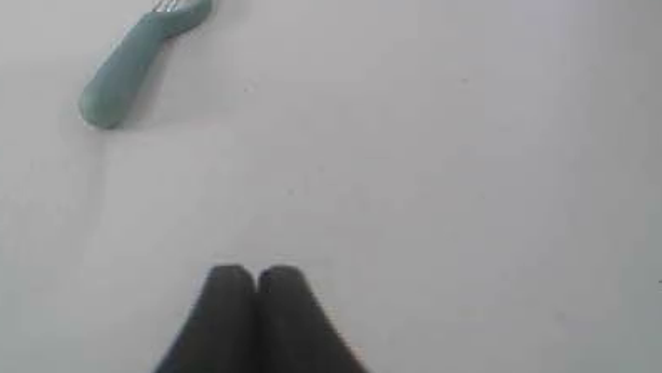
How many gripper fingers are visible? Two
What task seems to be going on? Probably reaching for a fork-like utensil
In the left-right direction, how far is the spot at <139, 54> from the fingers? 5.6 cm left, more or less.
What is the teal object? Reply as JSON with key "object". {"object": "fork-like utensil"}
